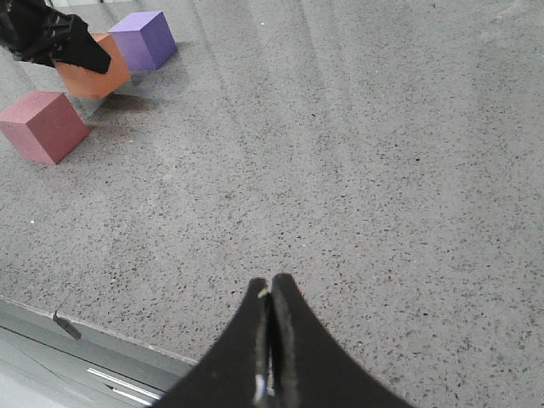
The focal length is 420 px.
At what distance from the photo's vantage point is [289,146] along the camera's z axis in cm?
41.3

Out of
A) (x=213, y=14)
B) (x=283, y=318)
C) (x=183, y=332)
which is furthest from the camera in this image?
(x=213, y=14)

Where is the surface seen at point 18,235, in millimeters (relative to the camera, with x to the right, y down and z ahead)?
(-244, 41, 411)

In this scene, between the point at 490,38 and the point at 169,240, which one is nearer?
the point at 169,240

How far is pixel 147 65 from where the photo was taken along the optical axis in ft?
2.007

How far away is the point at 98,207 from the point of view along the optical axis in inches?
16.24

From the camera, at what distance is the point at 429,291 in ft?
0.890

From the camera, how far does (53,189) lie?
45.2 cm

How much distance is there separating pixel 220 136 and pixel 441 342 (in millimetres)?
296

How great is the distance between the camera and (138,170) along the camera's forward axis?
443 mm

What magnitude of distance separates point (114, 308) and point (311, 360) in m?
0.283

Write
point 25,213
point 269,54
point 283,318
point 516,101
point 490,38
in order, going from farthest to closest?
1. point 269,54
2. point 490,38
3. point 25,213
4. point 516,101
5. point 283,318

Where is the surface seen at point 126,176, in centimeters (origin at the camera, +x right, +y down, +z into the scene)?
(-15.0, -1.9, 44.0)

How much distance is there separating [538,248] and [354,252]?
4.62 inches

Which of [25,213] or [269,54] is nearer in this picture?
[25,213]

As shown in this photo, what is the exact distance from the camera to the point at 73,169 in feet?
1.549

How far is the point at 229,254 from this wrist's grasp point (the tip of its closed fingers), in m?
0.219

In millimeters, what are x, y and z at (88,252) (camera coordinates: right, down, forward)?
(-159, 51, 371)

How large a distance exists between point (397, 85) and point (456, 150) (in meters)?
0.120

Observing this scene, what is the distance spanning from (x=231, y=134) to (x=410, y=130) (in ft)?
0.598

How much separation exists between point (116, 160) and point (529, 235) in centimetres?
39.5

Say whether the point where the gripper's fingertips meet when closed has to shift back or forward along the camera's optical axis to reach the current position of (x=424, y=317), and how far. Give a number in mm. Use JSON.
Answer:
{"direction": "forward", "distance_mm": 144}

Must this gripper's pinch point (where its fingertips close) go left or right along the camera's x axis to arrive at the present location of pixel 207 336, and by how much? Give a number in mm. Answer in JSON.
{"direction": "left", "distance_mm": 45}

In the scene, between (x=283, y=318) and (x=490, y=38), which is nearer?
(x=283, y=318)

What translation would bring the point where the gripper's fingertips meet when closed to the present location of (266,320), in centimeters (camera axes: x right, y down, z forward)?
(-0.4, -0.5, -2.7)

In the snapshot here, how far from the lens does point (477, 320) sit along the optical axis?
252 mm

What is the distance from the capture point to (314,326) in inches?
3.36
